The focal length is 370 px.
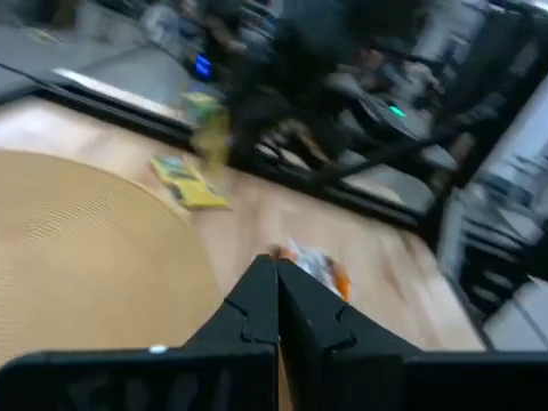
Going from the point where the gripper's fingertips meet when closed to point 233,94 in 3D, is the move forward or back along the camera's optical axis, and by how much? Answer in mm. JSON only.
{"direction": "forward", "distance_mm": 211}

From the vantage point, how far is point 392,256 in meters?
0.593

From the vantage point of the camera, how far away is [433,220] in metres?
0.678

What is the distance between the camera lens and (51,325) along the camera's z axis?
275mm

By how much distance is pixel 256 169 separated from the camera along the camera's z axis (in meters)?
0.651

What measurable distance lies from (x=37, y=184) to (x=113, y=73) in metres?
3.443

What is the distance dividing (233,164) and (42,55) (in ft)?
11.075

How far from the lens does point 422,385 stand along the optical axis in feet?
0.123

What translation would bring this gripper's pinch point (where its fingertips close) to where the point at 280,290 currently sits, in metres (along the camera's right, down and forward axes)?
(0.000, -0.001, -0.025)

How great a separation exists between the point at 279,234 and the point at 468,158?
0.349 meters

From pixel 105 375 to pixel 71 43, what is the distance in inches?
177.36

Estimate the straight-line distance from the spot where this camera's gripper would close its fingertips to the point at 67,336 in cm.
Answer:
24.4

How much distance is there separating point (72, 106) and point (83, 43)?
13.027ft

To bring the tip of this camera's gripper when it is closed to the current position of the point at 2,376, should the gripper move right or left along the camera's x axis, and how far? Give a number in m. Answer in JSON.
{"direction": "left", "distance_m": 0.028}

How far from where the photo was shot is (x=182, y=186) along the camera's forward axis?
51.8 cm

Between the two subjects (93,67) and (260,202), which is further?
(93,67)

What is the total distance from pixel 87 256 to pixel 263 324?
0.336 meters

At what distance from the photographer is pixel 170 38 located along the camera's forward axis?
4120mm

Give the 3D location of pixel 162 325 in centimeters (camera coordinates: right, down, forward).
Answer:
(-9.8, 10.6, 31.6)

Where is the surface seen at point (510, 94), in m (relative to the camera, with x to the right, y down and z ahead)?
(0.347, -0.164, 0.571)

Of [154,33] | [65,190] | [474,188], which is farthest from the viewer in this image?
[154,33]

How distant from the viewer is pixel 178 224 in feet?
1.465

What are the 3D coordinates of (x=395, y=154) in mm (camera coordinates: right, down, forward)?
(203, -85, 641)

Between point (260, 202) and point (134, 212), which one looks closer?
point (134, 212)

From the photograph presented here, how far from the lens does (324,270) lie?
13.45 inches

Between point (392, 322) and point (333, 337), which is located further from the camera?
point (392, 322)

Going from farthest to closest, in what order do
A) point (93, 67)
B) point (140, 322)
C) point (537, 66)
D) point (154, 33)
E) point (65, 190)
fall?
point (154, 33), point (93, 67), point (537, 66), point (65, 190), point (140, 322)
